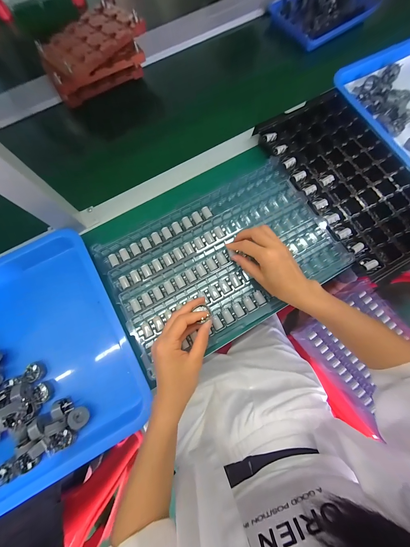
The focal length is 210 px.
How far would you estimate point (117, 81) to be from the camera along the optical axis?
17.89 inches

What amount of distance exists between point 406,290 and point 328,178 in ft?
3.368

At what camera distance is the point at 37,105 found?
466 mm

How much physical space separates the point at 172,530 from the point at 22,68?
45.45 inches

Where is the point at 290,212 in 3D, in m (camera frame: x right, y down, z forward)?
(0.153, -0.110, 0.371)

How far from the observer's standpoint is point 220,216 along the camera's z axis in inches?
14.40

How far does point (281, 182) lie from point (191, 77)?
0.862m

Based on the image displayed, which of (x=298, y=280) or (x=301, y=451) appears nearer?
(x=298, y=280)

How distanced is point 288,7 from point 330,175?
0.497 metres

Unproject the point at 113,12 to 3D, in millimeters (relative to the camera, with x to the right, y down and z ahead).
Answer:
(-192, -545, 434)

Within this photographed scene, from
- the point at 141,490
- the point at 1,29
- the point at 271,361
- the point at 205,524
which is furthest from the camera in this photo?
the point at 1,29

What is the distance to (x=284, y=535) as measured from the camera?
0.176 metres

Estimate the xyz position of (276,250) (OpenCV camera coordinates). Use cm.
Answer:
(9.7, -3.1, 28.1)

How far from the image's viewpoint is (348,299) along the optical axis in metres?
0.546

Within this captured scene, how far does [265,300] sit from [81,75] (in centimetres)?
54.8

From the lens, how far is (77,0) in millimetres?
556

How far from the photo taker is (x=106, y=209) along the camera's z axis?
0.391m

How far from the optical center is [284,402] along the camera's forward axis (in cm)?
38.5

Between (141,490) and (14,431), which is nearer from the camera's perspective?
(141,490)

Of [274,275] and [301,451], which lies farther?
[301,451]

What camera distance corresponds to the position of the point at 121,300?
0.331m

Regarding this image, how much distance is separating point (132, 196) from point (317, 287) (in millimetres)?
352

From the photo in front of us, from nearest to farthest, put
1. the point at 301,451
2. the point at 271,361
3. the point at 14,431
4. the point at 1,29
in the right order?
the point at 14,431, the point at 301,451, the point at 271,361, the point at 1,29
